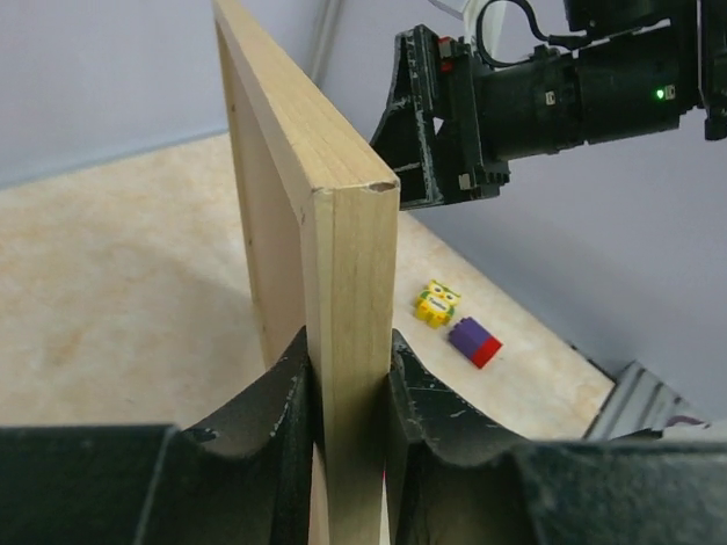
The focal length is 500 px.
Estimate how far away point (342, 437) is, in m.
0.112
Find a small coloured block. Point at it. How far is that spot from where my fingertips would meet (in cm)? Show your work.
Where the fingertips would meet: at (351, 341), depth ≈ 14.9 cm
Small coloured block: at (471, 339), depth ≈ 65.0 cm
Ahead = object depth - fingertip depth = 65.0 - 14.9 = 50.1 cm
Right of the fingertips ≈ 15.5 cm
Down from the fingertips ≈ 6.3 cm
Straight-line distance = sqrt(ahead^2 + right^2 + down^2) = sqrt(50.1^2 + 15.5^2 + 6.3^2) = 52.8 cm
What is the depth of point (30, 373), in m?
0.479
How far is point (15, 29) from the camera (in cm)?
54.1
